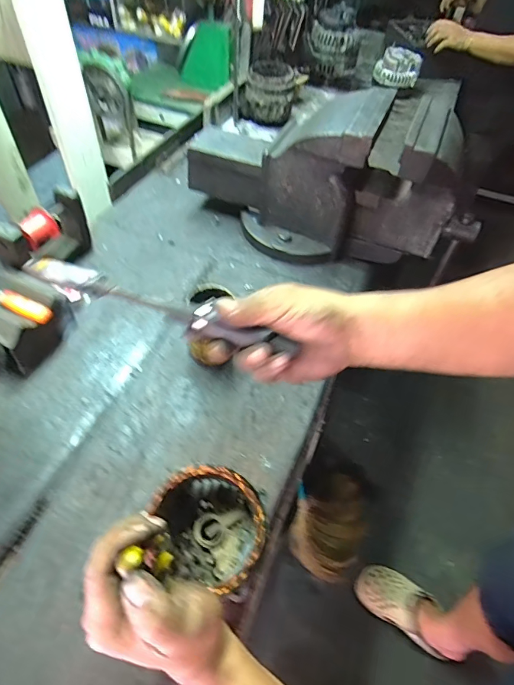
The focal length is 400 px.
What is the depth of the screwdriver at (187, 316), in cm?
38.6
